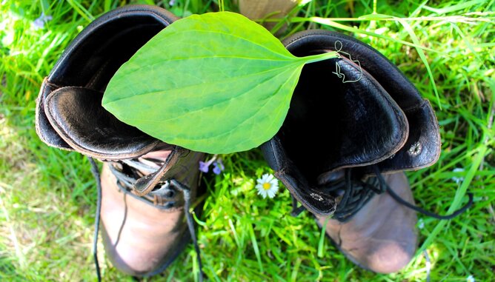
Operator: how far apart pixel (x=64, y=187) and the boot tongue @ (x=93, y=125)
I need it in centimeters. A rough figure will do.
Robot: 26 centimeters
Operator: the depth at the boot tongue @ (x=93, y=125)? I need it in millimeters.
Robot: 589 millimeters
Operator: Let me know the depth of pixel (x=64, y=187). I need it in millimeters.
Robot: 826 millimeters
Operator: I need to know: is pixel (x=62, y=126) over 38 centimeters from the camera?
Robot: yep
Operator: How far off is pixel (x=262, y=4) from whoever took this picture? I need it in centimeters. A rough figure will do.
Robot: 71 centimeters
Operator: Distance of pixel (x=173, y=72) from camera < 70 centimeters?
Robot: yep
